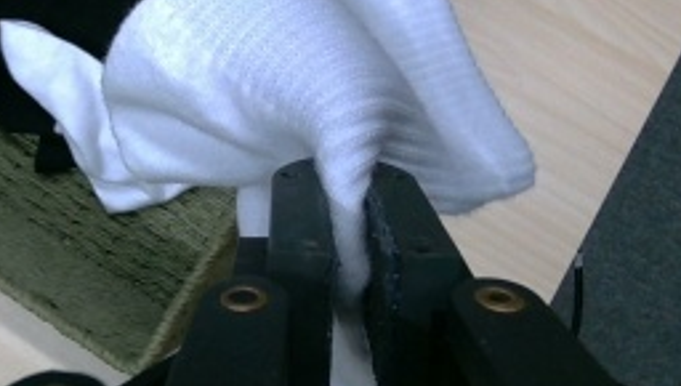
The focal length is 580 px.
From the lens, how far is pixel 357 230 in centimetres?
9.7

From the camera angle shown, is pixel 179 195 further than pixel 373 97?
Yes

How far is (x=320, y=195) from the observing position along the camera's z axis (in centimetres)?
9.5

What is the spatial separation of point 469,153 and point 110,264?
10.82 inches

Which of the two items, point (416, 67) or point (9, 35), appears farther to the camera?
point (9, 35)

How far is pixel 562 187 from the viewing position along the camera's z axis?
1.249 ft

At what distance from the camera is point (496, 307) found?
0.072 m

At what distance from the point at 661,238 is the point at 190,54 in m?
1.094

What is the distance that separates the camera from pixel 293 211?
88mm

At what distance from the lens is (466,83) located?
6.44 inches

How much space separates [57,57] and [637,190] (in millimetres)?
994

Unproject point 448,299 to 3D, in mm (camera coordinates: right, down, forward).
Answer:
(14, 14, 79)

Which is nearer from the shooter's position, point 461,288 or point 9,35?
point 461,288

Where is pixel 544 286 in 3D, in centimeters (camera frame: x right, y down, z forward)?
(12.5, 5.7, 37.3)

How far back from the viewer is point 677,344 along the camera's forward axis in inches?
40.51

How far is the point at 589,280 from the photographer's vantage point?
1.030 m

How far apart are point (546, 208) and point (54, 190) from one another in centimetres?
31.4

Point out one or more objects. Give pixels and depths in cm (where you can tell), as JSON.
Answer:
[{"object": "green woven basket", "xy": [73, 254]}, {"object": "white sock", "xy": [285, 81], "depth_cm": 10.9}]
